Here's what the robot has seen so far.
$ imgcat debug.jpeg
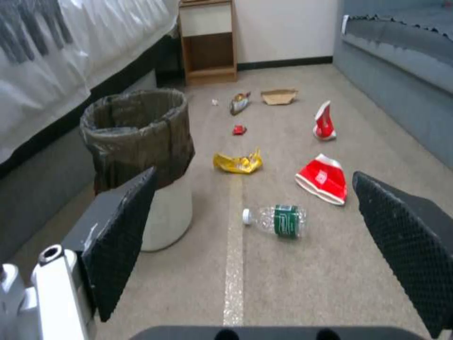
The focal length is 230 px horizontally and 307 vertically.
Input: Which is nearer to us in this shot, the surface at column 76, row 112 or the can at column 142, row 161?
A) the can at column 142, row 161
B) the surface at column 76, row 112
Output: A
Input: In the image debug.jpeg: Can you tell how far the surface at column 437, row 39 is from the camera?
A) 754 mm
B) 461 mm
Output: A
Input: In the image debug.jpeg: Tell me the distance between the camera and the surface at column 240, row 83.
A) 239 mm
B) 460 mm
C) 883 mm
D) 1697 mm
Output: D
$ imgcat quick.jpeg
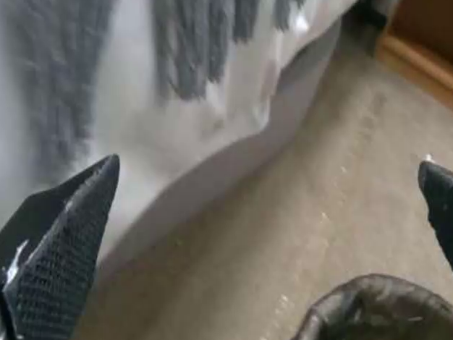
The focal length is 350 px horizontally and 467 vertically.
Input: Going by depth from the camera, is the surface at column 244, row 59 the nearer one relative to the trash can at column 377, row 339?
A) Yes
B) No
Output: A
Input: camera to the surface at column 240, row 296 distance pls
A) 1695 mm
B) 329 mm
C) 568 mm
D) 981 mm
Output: C
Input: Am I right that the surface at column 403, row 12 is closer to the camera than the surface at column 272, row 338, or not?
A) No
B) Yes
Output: A
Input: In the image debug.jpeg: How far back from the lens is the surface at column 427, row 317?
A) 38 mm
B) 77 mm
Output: B
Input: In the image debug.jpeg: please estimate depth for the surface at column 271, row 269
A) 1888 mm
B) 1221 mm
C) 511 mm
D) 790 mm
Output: C
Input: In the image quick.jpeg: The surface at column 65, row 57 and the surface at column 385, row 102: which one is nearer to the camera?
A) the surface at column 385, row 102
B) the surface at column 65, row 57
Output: B
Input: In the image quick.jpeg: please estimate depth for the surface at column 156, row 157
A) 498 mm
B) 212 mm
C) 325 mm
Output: B
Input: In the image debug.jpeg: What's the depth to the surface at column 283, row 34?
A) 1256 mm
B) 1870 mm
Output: B
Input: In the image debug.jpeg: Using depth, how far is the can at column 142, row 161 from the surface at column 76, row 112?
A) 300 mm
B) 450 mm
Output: B
